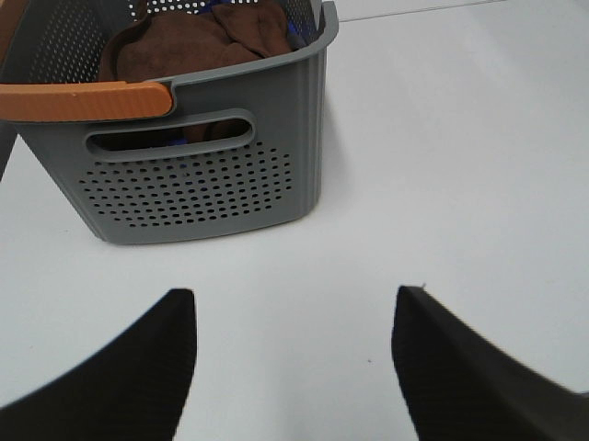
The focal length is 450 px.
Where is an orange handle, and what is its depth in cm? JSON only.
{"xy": [83, 99], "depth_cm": 28.8}
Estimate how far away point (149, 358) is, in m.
0.085
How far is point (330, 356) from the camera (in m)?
0.361
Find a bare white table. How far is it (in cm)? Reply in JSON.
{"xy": [460, 184], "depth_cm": 47.1}
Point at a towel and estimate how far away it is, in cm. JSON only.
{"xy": [190, 41], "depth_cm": 43.1}
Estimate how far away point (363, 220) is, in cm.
44.7
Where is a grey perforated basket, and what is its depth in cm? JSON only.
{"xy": [202, 189], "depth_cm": 37.7}
